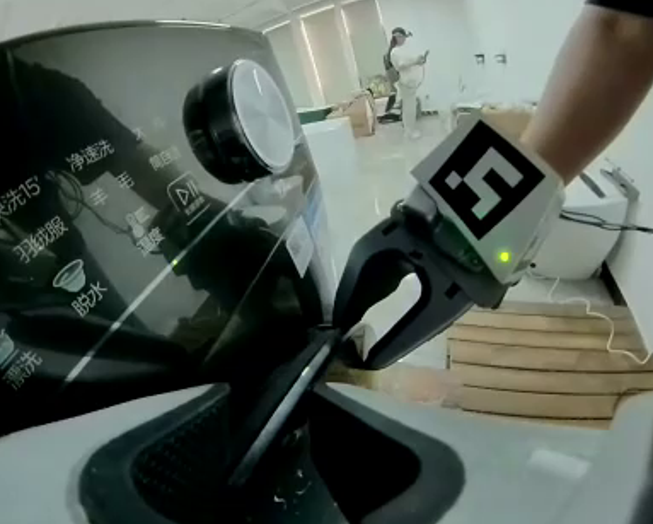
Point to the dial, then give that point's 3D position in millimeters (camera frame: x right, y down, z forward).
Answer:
(241, 122), at (-36, -64, 103)

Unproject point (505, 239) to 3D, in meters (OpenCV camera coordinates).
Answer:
(0.103, -0.012, 0.138)

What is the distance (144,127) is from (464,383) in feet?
3.69

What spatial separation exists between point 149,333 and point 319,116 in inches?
207.27

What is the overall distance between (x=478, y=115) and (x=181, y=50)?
0.542 ft

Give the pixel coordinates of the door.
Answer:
(314, 364)

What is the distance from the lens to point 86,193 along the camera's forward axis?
5.4cm

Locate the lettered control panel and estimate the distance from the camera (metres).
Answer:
(34, 258), 0.040 metres

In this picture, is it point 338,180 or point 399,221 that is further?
point 338,180

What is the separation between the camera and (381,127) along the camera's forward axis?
15.396ft

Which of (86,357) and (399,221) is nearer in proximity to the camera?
(86,357)

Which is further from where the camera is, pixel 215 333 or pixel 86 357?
pixel 215 333

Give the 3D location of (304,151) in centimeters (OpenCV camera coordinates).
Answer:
(-1.7, -9.7, 21.5)

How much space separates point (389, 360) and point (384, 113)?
5.39m

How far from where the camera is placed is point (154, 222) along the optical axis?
7.8cm

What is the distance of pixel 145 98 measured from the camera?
0.07 meters

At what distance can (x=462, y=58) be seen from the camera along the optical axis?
11.688 ft

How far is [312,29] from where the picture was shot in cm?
421.0

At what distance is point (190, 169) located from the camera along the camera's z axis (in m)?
0.10

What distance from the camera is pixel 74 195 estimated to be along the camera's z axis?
5.0 cm
